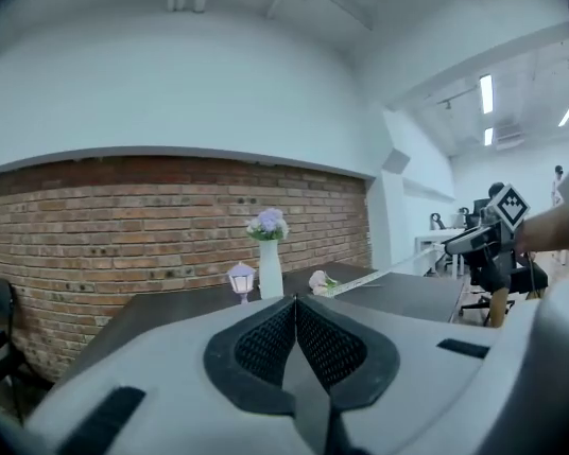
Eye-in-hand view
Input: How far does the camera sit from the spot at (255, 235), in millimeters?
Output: The spot at (255, 235) is at a depth of 589 millimeters.
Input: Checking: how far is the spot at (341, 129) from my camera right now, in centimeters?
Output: The spot at (341, 129) appears at a camera distance of 107 centimeters.
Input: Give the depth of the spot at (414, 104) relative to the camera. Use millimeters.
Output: Along the camera's viewing axis, the spot at (414, 104) is 1878 millimeters out.
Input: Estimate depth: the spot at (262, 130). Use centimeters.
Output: The z-distance from the camera to the spot at (262, 130) is 78 centimeters.
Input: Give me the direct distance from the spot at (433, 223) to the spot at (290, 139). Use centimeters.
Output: The spot at (290, 139) lies at a distance from the spot at (433, 223) of about 310 centimeters.
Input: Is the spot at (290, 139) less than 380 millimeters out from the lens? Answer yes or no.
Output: No
